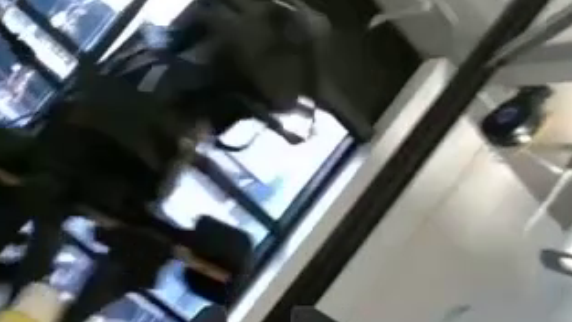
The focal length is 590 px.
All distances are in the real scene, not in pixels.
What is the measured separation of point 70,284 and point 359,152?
3.622 metres

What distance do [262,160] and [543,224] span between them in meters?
1.769

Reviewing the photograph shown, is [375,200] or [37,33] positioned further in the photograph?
[37,33]

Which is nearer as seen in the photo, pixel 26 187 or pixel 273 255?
pixel 26 187

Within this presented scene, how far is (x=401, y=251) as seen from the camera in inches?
140.75

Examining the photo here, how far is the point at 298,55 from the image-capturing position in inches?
14.51

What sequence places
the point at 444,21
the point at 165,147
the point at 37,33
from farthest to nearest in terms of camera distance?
the point at 444,21 → the point at 37,33 → the point at 165,147

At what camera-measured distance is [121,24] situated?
3399mm

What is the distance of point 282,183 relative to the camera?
3.815m

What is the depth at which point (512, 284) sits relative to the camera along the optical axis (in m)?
3.775

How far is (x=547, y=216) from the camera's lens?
386.4 centimetres

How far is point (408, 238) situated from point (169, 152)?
133.27 inches

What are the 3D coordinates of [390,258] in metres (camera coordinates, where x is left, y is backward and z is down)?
(-0.600, -3.555, 0.580)

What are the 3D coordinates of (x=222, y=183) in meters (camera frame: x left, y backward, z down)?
(0.406, -3.692, 0.145)

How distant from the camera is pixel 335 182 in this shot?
3.824 metres

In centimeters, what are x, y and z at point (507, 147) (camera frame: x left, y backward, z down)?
(-123.2, -358.2, -6.4)

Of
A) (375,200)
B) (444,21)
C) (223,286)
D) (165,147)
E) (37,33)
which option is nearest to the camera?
(165,147)

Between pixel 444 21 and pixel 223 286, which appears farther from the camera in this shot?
pixel 444 21

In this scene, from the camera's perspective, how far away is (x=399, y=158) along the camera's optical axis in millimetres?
818

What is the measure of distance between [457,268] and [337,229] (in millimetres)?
3092

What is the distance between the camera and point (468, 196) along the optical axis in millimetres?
3716

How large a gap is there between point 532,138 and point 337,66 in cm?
117.9

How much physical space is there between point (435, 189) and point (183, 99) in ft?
11.179
